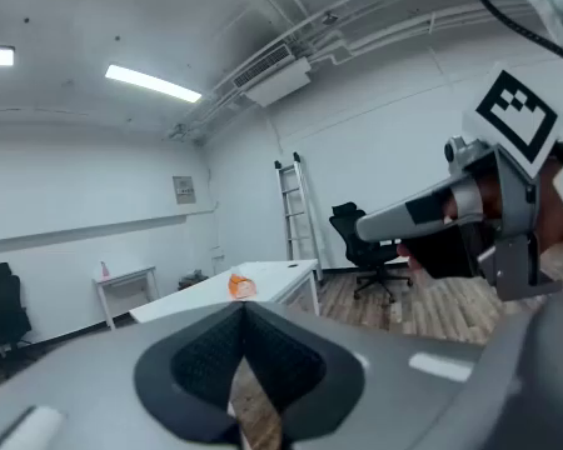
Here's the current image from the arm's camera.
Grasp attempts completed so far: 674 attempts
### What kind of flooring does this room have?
Wood-look plank flooring.

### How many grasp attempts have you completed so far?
674 attempts.

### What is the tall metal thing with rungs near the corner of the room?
It is a ladder.

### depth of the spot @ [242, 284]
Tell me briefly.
0.72m from the camera.

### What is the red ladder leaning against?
The ladder is silver, and it leans against the wall.

